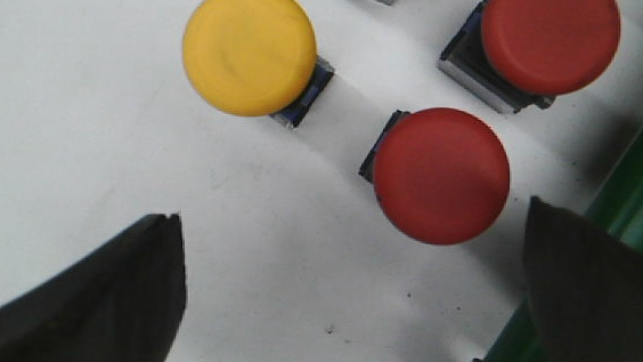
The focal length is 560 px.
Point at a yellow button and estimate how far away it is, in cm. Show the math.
Pixel: (249, 49)
Opposite edges: (182, 50), (316, 50)
Size in the image = 316 - 182 = 134 px
Real size ~ 3.8 cm
Depth = focal length * real size / size in the image = 560 * 3.8 / 134 = 15.9 cm
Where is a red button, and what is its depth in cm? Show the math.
Pixel: (441, 175)
Opposite edges: (381, 138), (500, 213)
Size in the image = sqrt((500 - 381)**2 + (213 - 138)**2) = 141 px
Real size ~ 3.9 cm
Depth = focal length * real size / size in the image = 560 * 3.9 / 141 = 15.5 cm
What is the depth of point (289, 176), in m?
0.229
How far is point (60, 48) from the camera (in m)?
0.231
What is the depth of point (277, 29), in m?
0.157
